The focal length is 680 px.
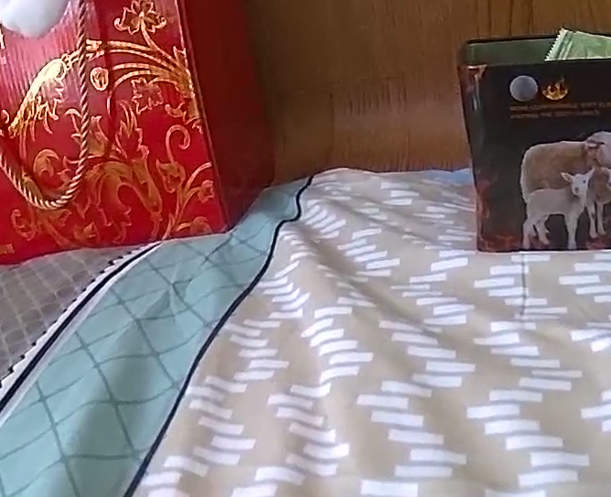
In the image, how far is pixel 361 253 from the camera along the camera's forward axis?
0.32m

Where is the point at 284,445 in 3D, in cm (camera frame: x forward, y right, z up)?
(20.2, -0.8, -5.9)

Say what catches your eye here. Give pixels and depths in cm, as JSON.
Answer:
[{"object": "patterned cover", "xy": [440, 394], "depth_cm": 20.4}, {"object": "red gift box", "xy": [92, 82], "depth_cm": 37.0}]

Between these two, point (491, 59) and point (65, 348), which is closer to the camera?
point (65, 348)

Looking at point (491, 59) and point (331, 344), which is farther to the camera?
point (491, 59)

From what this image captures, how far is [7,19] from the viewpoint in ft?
1.01

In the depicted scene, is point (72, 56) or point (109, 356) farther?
point (72, 56)

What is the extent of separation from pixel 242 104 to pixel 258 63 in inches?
1.88

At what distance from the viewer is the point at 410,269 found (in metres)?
0.29

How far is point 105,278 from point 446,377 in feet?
0.64

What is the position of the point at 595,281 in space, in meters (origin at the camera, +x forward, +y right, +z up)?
(0.246, 0.111, -0.011)

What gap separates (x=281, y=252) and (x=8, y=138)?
0.20 metres

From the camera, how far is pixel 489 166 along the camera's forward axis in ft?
0.90

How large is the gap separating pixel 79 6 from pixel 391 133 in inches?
8.59

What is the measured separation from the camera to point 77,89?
0.37 m

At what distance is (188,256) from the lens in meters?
0.36

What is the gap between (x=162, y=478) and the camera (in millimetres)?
200

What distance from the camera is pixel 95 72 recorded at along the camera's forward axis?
1.206ft
